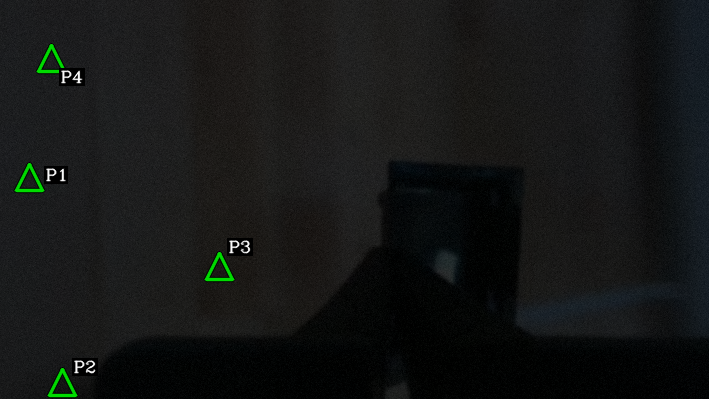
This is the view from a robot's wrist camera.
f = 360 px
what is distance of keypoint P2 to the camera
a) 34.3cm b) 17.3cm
b)
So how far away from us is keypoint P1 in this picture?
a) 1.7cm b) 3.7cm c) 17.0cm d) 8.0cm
c)
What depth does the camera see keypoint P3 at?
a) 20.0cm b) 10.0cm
a)
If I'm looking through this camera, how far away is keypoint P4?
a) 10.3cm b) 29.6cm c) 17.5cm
c)
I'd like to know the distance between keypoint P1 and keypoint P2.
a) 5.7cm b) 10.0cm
b)
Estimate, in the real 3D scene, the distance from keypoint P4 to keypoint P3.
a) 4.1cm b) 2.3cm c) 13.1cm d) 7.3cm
c)
